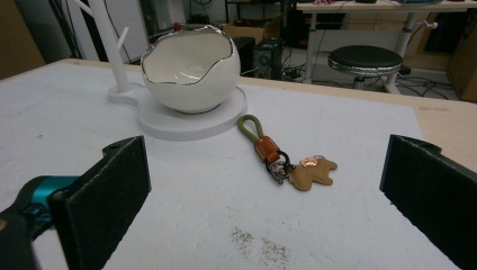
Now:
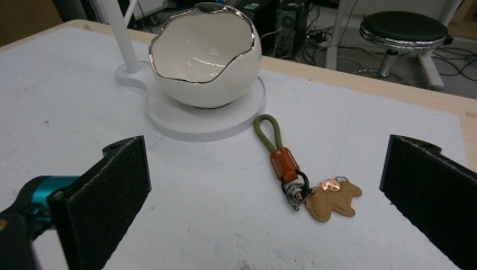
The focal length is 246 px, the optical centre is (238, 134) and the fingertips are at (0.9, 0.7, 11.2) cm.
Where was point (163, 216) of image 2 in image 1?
[158, 200]
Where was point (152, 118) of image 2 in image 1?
[144, 124]
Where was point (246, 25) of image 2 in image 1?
[225, 39]
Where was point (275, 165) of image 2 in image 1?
[258, 151]
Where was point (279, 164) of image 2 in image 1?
[262, 149]
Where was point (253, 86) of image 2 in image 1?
[234, 93]
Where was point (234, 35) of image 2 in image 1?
[215, 51]
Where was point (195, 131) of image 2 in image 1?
[184, 130]
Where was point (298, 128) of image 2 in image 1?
[277, 124]
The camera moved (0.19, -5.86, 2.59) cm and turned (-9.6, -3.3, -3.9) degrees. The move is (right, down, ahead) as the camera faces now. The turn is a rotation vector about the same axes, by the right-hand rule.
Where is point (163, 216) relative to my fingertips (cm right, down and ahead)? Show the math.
In image 1: (158, 200)
Lens distortion: small
With the camera's turn undone = (158, 200) rotated by (9.6, 3.3, 3.9) degrees = (173, 152)
Disparity in y = 152 - 216 = -64 px
Pixels from centre = 152 - 134 = 18 px
Depth = (focal length * move down - pixels from centre * move ahead) / disparity = (246 * (-5.86) - 18 * 2.59) / (-64) = (-1441.56 - 46.62) / (-64) = -1488.18 / (-64) = 23.3 cm
Right of the camera = (x - centre x) * depth / focal length = (163 - 238) * 23.3 / 246 = -7.1 cm
Down from the camera = (y - centre y) * depth / focal length = (216 - 134) * 23.3 / 246 = 7.8 cm
Offset = (right, down, depth) - fingertips = (-7.1, 7.8, 23.3) - (0.9, 0.7, 11.2) = (-8.0, 7.1, 12.1) cm
Is that point where the fingertips would close? no
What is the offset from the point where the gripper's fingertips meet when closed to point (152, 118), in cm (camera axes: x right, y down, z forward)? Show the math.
In image 1: (144, 124)
Lens distortion: small
With the camera's turn undone = (144, 124) rotated by (9.6, 3.3, 3.9) degrees = (160, 77)
Disparity in y = 77 - 118 = -41 px
Pixels from centre = 77 - 134 = -57 px
Depth = (focal length * move down - pixels from centre * move ahead) / disparity = (246 * (-5.86) - (-57) * 2.59) / (-41) = (-1441.56 - (-147.63)) / (-41) = -1293.93 / (-41) = 31.6 cm
Right of the camera = (x - centre x) * depth / focal length = (152 - 238) * 31.6 / 246 = -11.0 cm
Down from the camera = (y - centre y) * depth / focal length = (118 - 134) * 31.6 / 246 = -2.1 cm
Offset = (right, down, depth) - fingertips = (-11.0, -2.1, 31.6) - (0.9, 0.7, 11.2) = (-11.9, -2.8, 20.4) cm
Is that point where the fingertips would close? no
